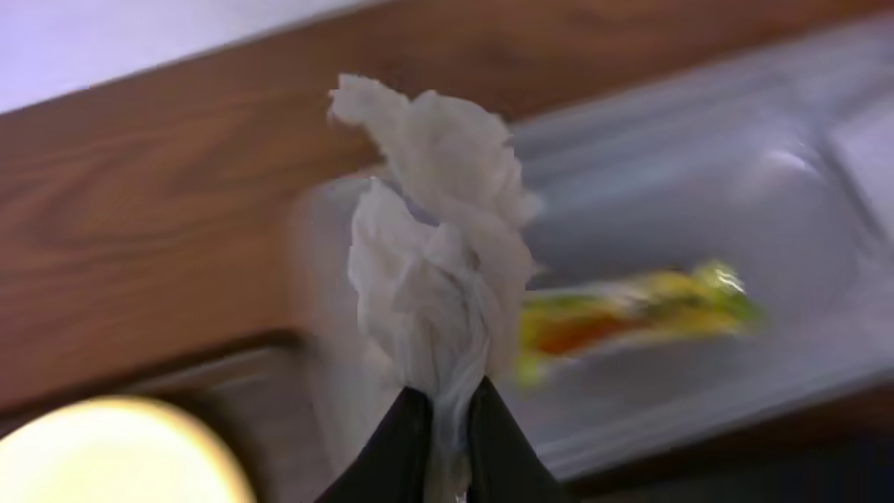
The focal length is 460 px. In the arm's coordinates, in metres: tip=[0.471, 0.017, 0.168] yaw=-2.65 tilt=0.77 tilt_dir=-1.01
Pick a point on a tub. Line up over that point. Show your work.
Tub: pixel (796, 168)
Going straight down, the gripper lands at: (442, 415)
Offset right in the picture ≈ 0.218 m
Offset up in the picture ≈ 0.150 m
Picture right, in the arm's axes = (cos(yaw), sin(yaw)) = (cos(-2.65), sin(-2.65)) = (-0.882, -0.472)
Picture up, in the arm's axes = (-sin(yaw), cos(yaw)) = (0.472, -0.882)
Move = offset right * picture right + offset up * picture up = 0.218 * (-0.882, -0.472) + 0.150 * (0.472, -0.882) = (-0.121, -0.235) m
Target = tip + move = (0.471, 0.017) + (-0.121, -0.235) = (0.350, -0.218) m
Length of the move = sqrt((-0.121)^2 + (-0.235)^2) = 0.264 m
Lined up before moving (within 0.02 m)? 0.264 >= 0.02, so no
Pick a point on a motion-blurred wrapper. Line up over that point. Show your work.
Motion-blurred wrapper: pixel (629, 315)
Going straight down, the gripper lands at: (442, 415)
Offset right in the picture ≈ 0.093 m
Offset up in the picture ≈ 0.052 m
Picture right, in the arm's axes = (cos(yaw), sin(yaw)) = (cos(-2.65), sin(-2.65)) = (-0.882, -0.472)
Picture up, in the arm's axes = (-sin(yaw), cos(yaw)) = (0.472, -0.882)
Move = offset right * picture right + offset up * picture up = 0.093 * (-0.882, -0.472) + 0.052 * (0.472, -0.882) = (-0.057, -0.090) m
Target = tip + move = (0.471, 0.017) + (-0.057, -0.090) = (0.414, -0.073) m
Length of the move = sqrt((-0.057)^2 + (-0.090)^2) = 0.107 m
Lined up before moving (within 0.02 m)? 0.107 >= 0.02, so no
